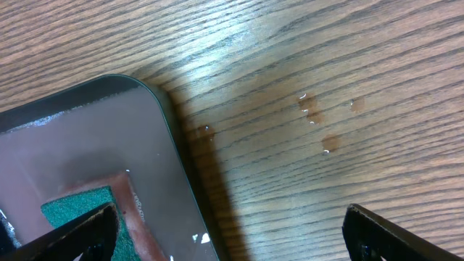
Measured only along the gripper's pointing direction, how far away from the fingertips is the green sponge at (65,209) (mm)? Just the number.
54
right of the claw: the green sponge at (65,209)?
No
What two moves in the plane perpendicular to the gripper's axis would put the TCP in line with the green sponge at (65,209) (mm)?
left: 116 and down: 48
